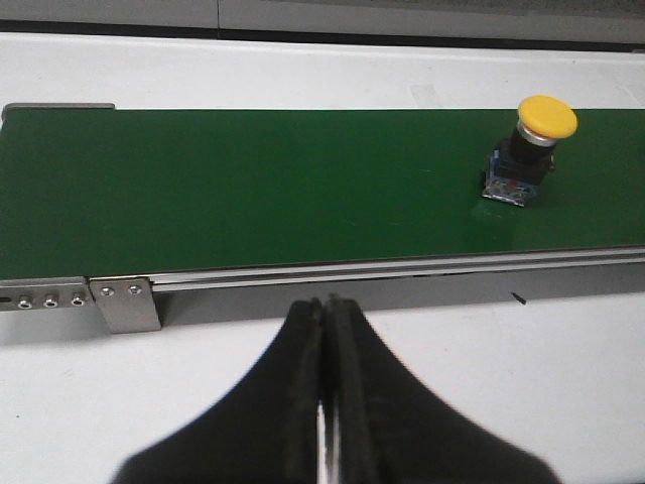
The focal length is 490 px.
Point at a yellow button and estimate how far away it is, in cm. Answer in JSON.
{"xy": [545, 115], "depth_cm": 32.2}
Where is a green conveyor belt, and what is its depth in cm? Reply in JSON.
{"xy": [111, 192], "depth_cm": 33.2}
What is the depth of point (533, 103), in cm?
32.7
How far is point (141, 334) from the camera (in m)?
0.345
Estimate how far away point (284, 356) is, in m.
0.090
